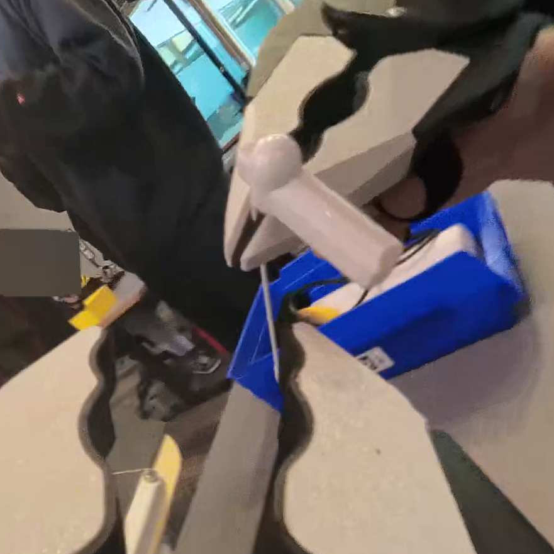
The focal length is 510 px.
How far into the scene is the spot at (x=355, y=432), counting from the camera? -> 90mm
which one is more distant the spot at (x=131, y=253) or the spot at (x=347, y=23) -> The spot at (x=131, y=253)
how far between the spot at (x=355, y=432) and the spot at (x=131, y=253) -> 1099mm
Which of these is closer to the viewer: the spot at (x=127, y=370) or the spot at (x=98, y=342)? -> The spot at (x=98, y=342)
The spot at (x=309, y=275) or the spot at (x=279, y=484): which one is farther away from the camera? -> The spot at (x=309, y=275)
